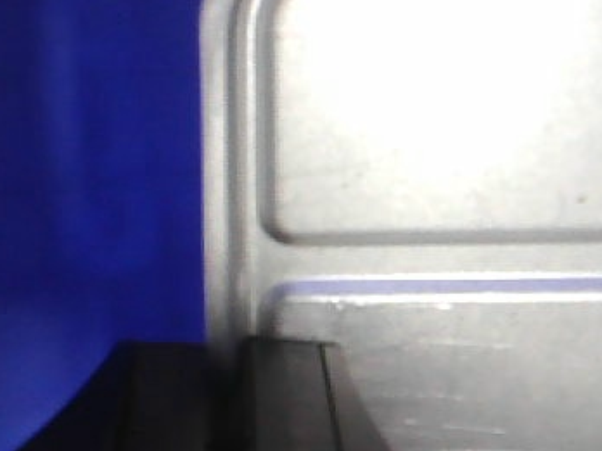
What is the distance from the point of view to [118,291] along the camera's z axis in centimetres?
24.4

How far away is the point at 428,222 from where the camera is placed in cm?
12.5

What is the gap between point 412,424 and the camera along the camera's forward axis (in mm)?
133

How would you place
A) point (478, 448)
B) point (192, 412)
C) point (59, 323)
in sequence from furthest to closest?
point (59, 323), point (478, 448), point (192, 412)

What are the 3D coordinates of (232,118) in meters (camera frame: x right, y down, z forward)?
(-0.009, -0.014, 0.114)

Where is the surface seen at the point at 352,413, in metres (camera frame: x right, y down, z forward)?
(0.006, 0.022, 0.099)

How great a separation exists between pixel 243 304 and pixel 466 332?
35mm

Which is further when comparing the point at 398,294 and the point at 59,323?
the point at 59,323

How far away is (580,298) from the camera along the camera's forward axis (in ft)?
0.430

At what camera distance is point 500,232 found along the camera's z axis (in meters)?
0.128

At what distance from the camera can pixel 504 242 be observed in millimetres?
128

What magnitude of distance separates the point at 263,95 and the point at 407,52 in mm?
20

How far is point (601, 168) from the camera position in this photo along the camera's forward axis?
0.413 feet

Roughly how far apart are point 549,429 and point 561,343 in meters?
0.014

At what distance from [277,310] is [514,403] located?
41mm

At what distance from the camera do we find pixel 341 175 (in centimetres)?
12.0

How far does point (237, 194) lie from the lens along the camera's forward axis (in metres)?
0.117

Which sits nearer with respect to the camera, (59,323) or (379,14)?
(379,14)

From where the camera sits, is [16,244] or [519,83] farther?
[16,244]

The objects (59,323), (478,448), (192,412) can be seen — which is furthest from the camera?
(59,323)

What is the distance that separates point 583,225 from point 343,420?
0.053 m

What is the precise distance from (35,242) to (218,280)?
0.147m

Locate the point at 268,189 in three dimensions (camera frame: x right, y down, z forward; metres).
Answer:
(-0.004, -0.005, 0.119)
